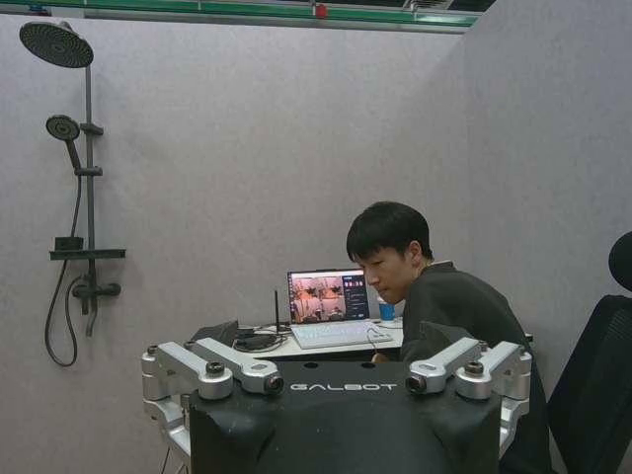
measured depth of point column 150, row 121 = 6 ft
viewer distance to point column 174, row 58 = 6 ft
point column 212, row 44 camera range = 6 ft
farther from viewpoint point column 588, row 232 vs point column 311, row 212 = Point column 311, row 212
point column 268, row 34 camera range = 6 ft
